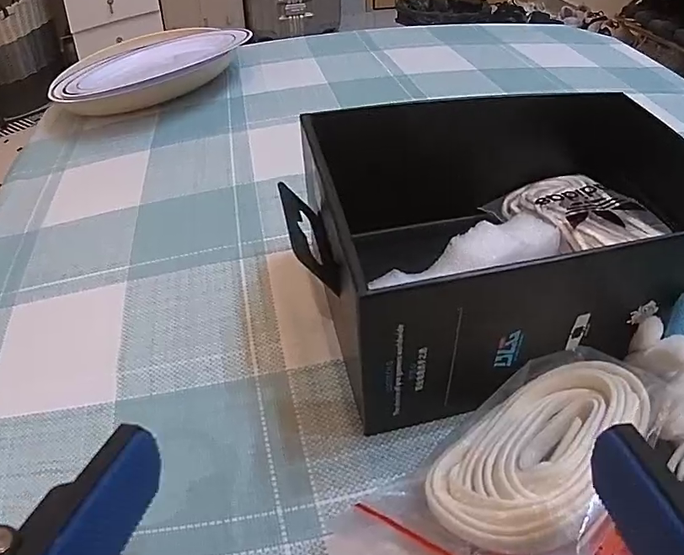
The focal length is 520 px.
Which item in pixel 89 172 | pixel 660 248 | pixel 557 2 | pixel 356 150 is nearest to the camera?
pixel 660 248

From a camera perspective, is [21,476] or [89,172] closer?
[21,476]

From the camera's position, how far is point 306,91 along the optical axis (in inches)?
16.93

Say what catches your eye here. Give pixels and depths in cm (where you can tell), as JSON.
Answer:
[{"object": "bagged white cord", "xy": [537, 456]}, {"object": "white bag", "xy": [583, 216], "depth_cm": 21.7}, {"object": "counter", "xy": [146, 257], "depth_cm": 27.3}, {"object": "black box", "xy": [465, 341], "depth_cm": 16.0}]

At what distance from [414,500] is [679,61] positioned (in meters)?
1.87

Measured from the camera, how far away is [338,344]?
221mm

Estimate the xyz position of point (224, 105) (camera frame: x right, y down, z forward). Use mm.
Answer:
(-101, -145, 416)

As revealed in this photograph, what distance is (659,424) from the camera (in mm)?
156

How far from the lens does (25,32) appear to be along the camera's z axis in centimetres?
149.1

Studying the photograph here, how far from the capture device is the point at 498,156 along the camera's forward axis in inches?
9.94

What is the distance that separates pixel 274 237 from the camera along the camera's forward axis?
27.9 cm

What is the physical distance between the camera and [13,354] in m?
0.22

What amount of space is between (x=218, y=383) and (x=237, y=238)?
97mm

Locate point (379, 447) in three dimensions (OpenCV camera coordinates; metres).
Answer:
(0.013, 0.063, 0.184)

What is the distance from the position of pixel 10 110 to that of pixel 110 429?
2005 millimetres

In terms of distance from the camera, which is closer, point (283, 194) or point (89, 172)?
point (283, 194)

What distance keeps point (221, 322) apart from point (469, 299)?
0.13 metres

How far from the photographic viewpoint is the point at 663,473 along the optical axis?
0.08m
